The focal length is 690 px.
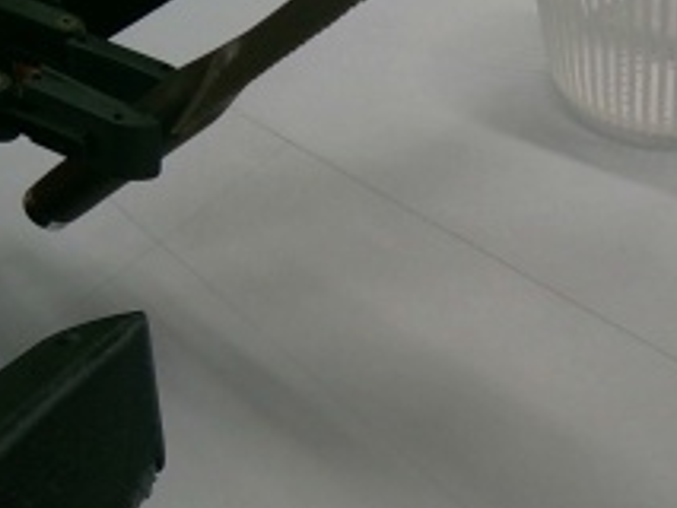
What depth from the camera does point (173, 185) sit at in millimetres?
416

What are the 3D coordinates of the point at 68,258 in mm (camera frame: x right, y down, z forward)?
(-145, 4, 401)

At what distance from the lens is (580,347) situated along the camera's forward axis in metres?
0.256

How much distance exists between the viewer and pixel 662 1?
0.854ft

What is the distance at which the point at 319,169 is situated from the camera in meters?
0.385

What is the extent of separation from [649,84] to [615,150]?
39 millimetres

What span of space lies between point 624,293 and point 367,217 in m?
0.133

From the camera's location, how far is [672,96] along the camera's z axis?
290 millimetres

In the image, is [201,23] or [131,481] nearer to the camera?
[131,481]

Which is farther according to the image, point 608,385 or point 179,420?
point 179,420

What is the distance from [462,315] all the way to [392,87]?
0.595ft

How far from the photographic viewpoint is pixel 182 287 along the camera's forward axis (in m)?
0.355

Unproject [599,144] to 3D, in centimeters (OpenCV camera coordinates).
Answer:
(12.7, -5.4, 32.7)

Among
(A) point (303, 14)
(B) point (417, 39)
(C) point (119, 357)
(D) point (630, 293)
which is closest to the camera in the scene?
(C) point (119, 357)

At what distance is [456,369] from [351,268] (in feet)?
0.264

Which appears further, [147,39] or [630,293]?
[147,39]

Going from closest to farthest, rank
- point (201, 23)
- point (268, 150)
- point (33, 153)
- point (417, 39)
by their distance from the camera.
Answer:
point (268, 150) < point (417, 39) < point (33, 153) < point (201, 23)

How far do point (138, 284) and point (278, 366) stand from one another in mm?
106

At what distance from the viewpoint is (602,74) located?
0.307 metres

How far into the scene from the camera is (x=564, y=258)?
28.8 cm

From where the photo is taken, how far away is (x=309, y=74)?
17.82 inches

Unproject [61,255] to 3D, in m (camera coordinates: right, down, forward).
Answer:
(-0.150, 0.002, 0.405)

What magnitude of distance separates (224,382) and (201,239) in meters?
0.097
